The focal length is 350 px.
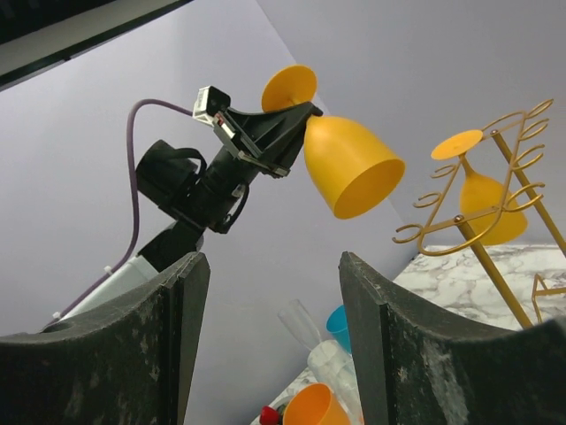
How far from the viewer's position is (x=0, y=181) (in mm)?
710

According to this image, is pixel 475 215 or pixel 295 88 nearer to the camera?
pixel 475 215

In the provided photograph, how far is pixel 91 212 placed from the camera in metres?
0.77

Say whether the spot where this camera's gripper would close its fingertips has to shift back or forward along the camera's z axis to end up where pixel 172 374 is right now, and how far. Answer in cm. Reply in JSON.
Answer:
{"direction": "back", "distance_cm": 4.7}

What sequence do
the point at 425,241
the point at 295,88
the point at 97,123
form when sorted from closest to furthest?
the point at 295,88, the point at 97,123, the point at 425,241

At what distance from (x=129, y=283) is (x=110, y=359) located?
41.6cm

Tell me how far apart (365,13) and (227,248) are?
0.61m

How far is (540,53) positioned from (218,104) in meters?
0.50

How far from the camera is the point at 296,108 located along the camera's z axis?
1.287ft

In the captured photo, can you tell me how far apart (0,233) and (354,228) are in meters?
0.84

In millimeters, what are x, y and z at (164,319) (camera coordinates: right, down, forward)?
(-34, 29, 96)

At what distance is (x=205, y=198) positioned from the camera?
0.44 metres

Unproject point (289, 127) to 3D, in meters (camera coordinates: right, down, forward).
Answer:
(0.004, -0.099, 0.391)

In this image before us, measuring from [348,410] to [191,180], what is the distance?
394 millimetres

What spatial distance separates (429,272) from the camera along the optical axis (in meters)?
0.91

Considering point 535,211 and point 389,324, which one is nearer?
point 389,324

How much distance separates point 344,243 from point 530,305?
46.8cm

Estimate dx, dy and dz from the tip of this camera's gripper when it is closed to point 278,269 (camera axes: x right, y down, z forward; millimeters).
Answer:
(-14, 123, 758)

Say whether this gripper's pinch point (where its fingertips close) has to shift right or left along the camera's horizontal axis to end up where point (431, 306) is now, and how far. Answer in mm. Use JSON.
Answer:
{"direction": "right", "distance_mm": 42}

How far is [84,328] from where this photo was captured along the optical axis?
0.231 feet

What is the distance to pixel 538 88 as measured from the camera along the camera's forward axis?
56.4 cm

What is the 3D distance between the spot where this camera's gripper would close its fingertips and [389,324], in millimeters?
78

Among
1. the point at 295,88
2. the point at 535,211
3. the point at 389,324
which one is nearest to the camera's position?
the point at 389,324

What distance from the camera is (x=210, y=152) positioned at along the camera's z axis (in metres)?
0.88

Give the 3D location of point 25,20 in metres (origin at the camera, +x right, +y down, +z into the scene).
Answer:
(-1.562, -1.164, 2.057)

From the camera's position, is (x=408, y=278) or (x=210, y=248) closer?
(x=210, y=248)

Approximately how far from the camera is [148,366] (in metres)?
0.09
